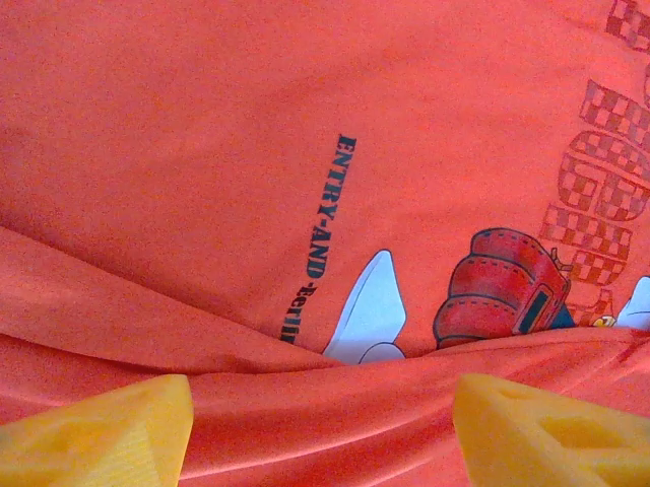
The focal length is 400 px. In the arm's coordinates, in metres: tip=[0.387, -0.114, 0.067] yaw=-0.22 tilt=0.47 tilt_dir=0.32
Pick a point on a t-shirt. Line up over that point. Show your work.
T-shirt: at (260, 197)
Spot straight below the gripper: (266, 323)
Gap right in the image ≈ 0.000 m
Gap up in the image ≈ 0.043 m
Image right, in the arm's axes = (cos(yaw), sin(yaw)) = (cos(-0.22), sin(-0.22)) = (0.976, -0.218)
Image up, in the arm's axes = (-sin(yaw), cos(yaw)) = (0.218, 0.976)
Move = gap right · image right + gap up · image up = 0.000 · (0.976, -0.218) + 0.043 · (0.218, 0.976) = (0.009, 0.042) m
New position = tip + move = (0.387, -0.114) + (0.009, 0.042) = (0.396, -0.072) m
Distance to move = √(0.009² + 0.042²) = 0.043 m
Lined up before moving (within 0.02 m)? 0.043 ≥ 0.02, so no
